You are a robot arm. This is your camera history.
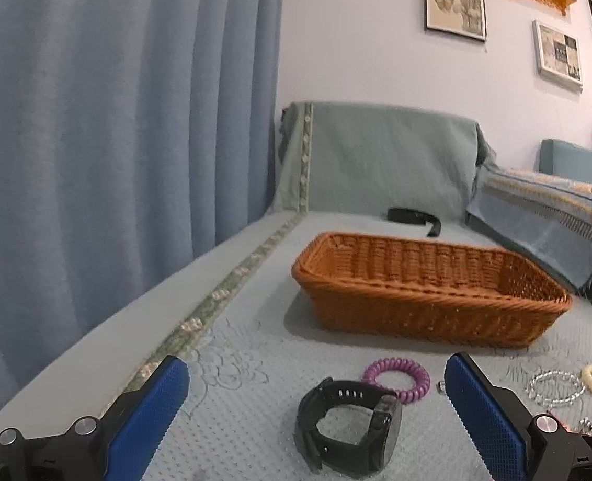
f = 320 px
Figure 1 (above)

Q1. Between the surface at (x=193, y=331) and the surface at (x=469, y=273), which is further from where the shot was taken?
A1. The surface at (x=469, y=273).

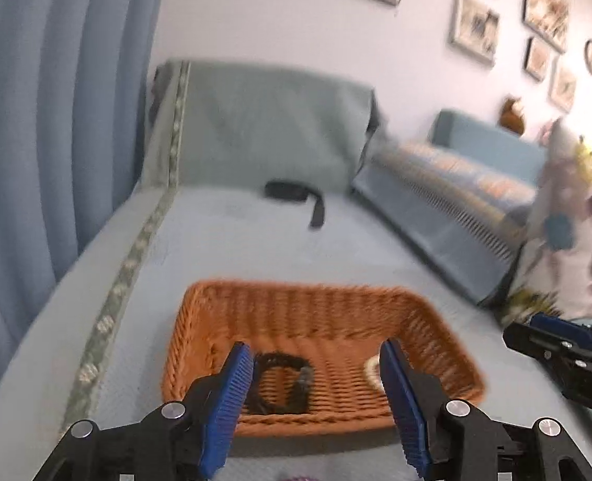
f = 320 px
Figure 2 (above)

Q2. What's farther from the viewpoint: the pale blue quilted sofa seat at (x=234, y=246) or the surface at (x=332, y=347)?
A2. The pale blue quilted sofa seat at (x=234, y=246).

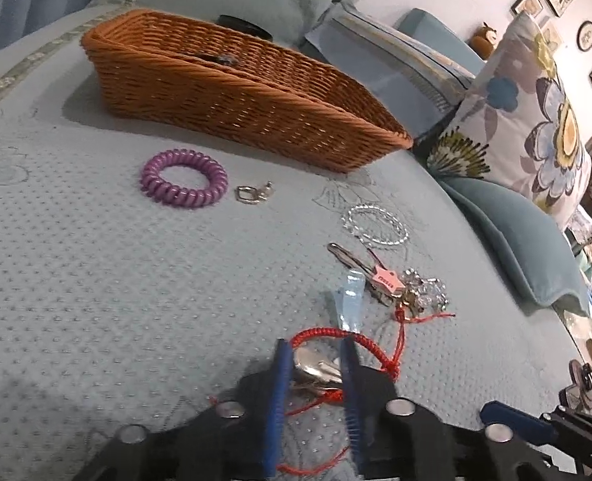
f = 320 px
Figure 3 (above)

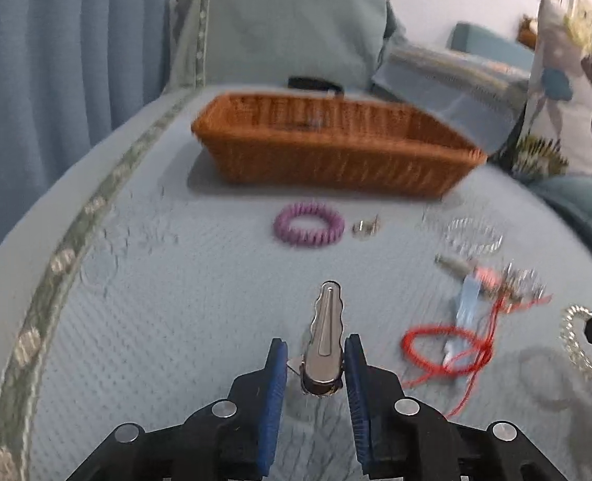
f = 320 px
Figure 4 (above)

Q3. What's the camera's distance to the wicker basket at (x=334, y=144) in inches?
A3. 10.0 inches.

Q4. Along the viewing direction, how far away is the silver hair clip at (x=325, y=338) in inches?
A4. 4.9 inches.

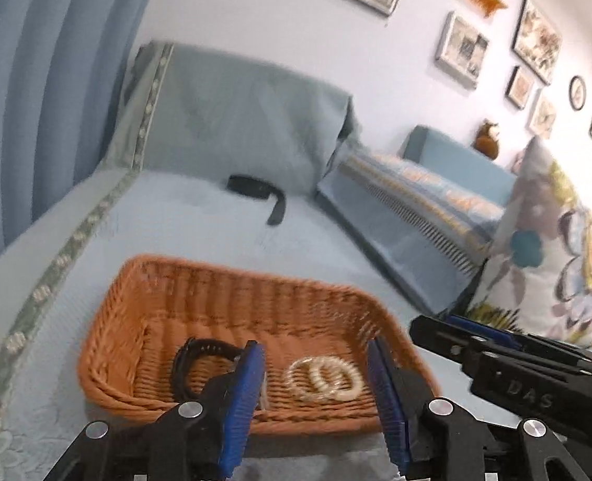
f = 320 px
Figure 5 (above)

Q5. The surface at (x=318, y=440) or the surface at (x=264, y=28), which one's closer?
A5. The surface at (x=318, y=440).

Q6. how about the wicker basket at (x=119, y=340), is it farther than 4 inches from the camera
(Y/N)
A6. Y.

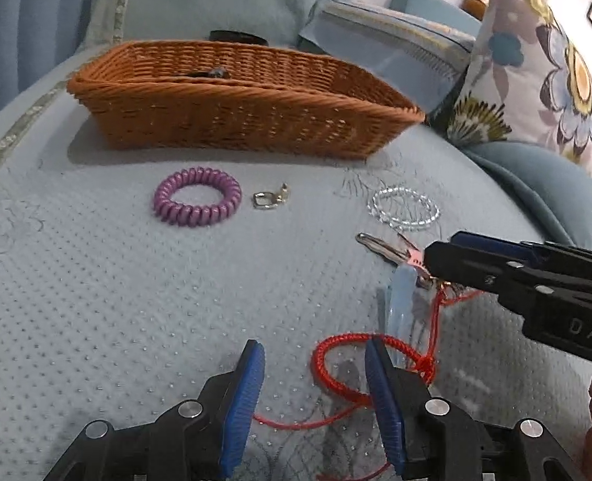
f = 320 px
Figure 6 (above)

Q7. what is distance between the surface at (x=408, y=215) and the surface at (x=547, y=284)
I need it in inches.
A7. 5.7 inches.

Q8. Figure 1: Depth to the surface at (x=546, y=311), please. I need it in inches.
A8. 8.7 inches.

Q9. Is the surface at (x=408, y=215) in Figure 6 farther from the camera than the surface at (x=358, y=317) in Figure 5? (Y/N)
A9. N.

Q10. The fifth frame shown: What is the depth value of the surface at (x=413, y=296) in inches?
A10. 23.8 inches.

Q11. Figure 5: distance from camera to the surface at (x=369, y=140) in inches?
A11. 54.0 inches.

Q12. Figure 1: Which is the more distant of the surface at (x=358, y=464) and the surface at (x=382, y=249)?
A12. The surface at (x=382, y=249).

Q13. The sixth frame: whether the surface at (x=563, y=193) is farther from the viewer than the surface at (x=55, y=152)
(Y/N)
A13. Y.

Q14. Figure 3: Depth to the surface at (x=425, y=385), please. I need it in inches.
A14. 6.4 inches.

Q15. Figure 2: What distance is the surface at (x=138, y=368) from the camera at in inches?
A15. 11.7 inches.

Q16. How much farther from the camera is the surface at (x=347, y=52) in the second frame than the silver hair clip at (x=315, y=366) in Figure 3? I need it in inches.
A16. 40.4 inches.

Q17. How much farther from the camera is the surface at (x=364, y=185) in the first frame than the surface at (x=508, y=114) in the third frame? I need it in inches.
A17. 29.2 inches.

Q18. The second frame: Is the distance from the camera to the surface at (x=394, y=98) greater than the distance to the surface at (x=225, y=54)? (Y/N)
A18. Y.

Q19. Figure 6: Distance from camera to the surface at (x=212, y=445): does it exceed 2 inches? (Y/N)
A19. Y.

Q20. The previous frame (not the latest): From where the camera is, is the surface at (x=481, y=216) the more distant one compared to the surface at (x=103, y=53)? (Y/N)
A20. N.

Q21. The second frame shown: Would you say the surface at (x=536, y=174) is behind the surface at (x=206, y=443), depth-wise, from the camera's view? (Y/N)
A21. Y.

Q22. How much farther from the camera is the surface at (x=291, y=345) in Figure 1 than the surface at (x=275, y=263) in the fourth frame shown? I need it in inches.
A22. 2.7 inches.

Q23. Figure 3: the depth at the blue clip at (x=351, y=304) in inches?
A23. 6.9 inches.

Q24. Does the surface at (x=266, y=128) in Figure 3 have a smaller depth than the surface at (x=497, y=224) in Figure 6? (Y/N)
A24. Y.

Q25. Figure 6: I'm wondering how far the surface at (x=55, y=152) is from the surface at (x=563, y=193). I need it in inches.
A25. 23.2 inches.

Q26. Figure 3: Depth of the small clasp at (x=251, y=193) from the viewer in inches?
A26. 8.4 inches.

